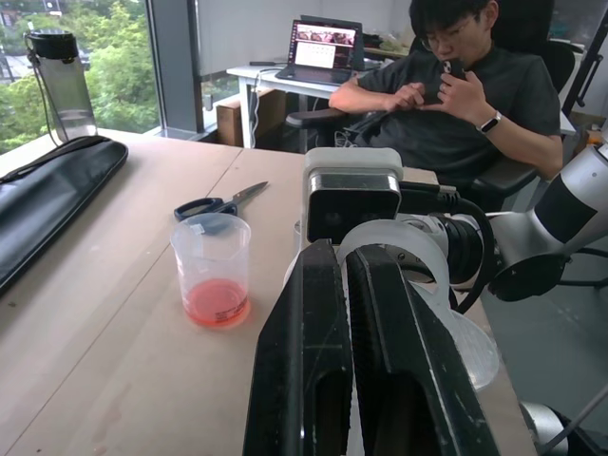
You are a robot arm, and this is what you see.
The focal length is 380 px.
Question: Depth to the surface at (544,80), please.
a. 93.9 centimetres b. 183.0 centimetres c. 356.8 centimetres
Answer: a

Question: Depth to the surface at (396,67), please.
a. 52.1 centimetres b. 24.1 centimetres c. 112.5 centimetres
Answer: c

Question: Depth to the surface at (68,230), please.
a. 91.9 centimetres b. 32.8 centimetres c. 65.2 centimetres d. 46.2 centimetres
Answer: d

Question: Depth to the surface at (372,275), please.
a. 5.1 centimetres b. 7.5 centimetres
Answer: b

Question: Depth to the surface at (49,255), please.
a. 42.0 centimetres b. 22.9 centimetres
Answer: a

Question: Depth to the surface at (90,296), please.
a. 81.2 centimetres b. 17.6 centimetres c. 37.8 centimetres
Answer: c

